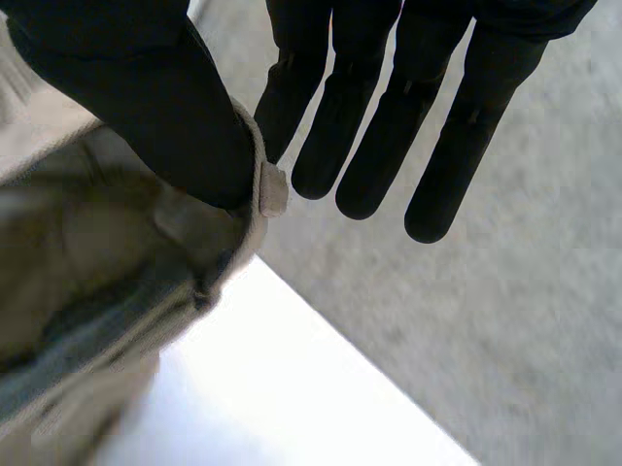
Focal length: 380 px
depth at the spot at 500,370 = 23 inches
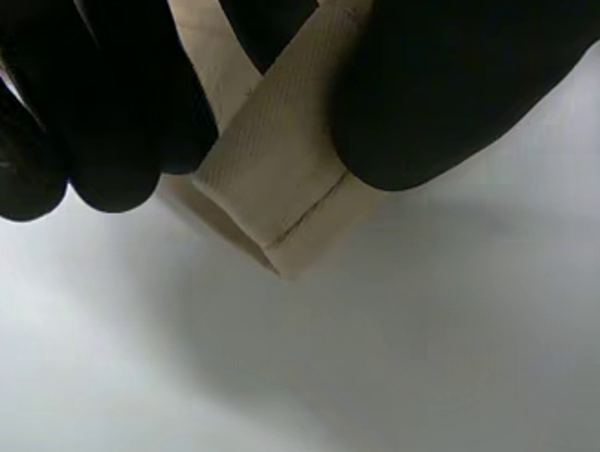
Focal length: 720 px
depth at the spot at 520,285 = 6 inches
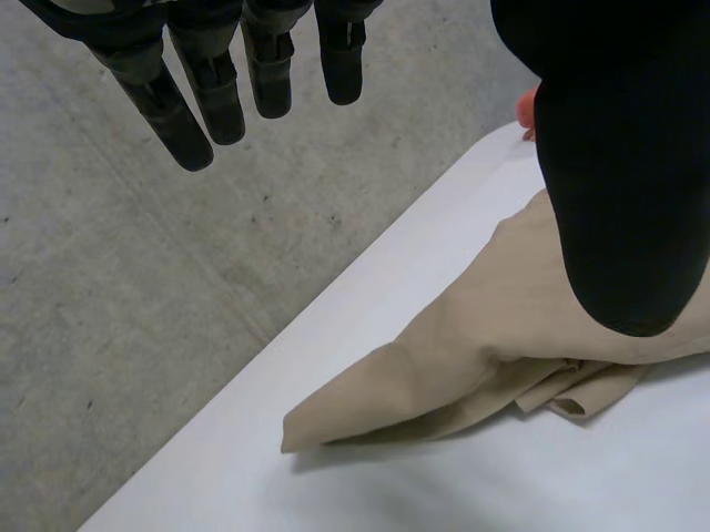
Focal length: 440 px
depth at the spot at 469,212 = 24 inches
